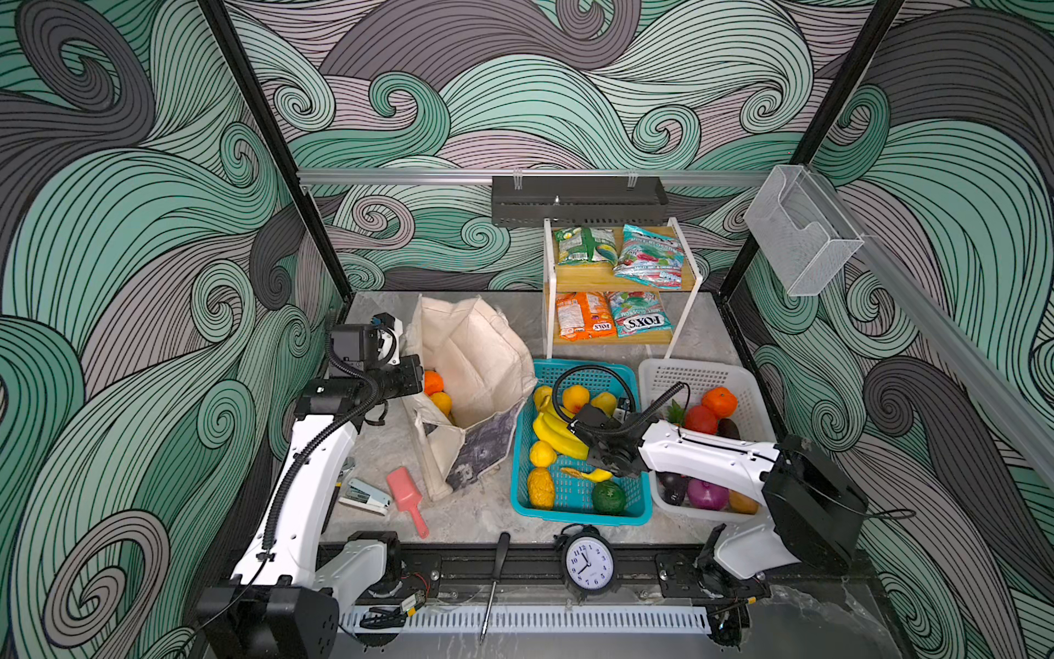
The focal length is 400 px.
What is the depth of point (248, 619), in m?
0.41
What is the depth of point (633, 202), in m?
0.97
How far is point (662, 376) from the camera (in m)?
0.96
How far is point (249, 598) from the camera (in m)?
0.42
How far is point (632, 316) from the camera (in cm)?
92.8
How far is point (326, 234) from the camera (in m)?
1.10
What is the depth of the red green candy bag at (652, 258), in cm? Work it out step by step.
Physical span ~ 11.7 cm
Edges: (622, 251), (681, 264)
Apparent span = sqrt((681 - 622)**2 + (264 - 251)**2) = 60 px
Depth = focal length * physical span / apparent span = 400 * 11.7 / 60 = 78.0 cm
